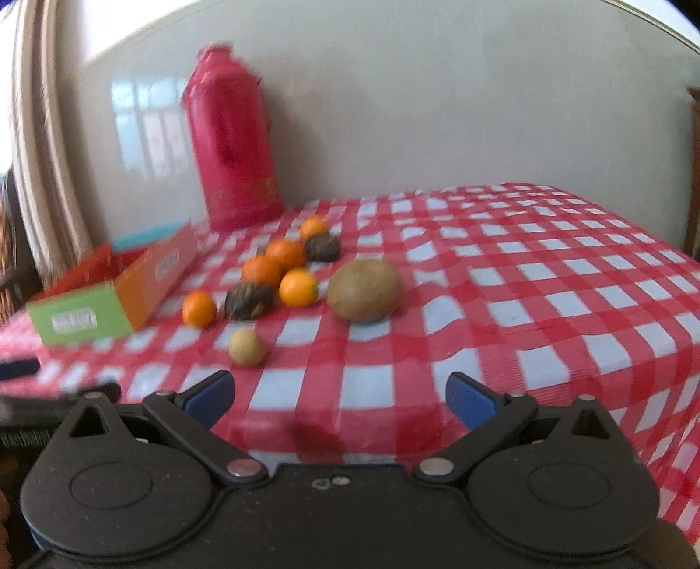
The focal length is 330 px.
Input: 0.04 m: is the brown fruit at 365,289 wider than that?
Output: Yes.
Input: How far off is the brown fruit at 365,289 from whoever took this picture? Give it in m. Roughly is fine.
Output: 0.23
